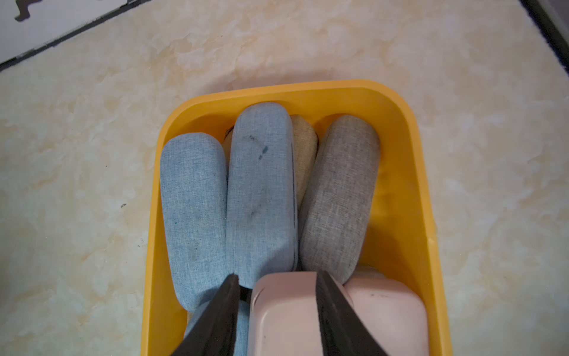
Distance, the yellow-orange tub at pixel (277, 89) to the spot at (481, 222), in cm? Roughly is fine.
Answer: 26 centimetres
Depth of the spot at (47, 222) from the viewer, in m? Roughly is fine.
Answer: 0.30 metres
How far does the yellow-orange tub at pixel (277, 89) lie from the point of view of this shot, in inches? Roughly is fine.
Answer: 8 inches
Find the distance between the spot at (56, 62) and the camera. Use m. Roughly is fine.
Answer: 0.35 metres
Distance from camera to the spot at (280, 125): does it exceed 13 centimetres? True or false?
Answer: True
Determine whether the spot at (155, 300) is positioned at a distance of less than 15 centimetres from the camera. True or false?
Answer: False
